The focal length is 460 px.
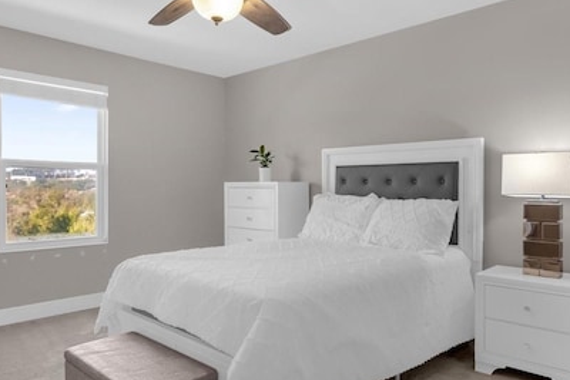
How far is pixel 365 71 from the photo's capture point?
4030mm

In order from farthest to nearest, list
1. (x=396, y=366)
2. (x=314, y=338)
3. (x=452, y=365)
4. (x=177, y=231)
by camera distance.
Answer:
(x=177, y=231) → (x=452, y=365) → (x=396, y=366) → (x=314, y=338)

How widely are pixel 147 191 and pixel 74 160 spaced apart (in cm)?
78

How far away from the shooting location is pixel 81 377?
2119 mm

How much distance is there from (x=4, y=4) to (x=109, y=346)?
8.64ft

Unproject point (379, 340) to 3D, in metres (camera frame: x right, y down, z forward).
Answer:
(0.47, 0.74, 2.26)

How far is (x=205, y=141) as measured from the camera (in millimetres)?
5305

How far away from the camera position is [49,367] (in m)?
2.92

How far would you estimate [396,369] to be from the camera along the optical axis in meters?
2.35

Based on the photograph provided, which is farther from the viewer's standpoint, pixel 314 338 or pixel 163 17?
pixel 163 17

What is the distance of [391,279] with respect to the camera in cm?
244

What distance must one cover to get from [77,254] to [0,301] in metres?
0.70

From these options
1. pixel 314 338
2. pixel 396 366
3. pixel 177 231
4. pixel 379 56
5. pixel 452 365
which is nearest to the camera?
pixel 314 338

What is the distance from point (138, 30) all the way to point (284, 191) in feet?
6.21

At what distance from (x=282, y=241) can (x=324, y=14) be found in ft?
5.74

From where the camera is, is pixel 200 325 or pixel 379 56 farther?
pixel 379 56

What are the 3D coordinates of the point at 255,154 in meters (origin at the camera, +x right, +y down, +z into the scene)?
(-0.33, -0.40, 5.08)

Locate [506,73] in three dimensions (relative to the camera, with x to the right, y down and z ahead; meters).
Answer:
(1.56, -0.82, 3.16)

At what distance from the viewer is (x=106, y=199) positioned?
14.6ft

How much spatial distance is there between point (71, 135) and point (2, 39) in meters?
0.97

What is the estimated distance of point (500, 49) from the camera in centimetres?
318

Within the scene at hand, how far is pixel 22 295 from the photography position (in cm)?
393

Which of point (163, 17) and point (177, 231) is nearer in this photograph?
point (163, 17)
